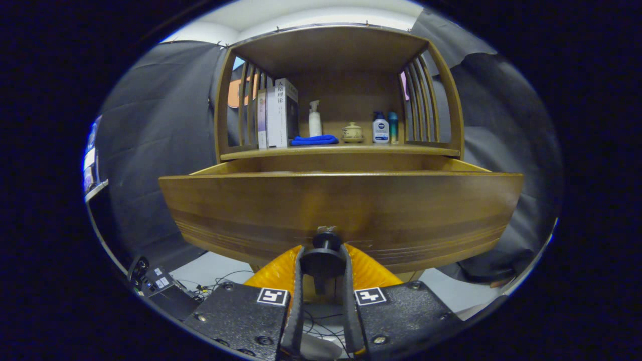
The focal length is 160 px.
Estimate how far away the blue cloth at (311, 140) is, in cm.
48.7
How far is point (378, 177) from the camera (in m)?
0.12
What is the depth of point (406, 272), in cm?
15.0
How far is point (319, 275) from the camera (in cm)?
10.3
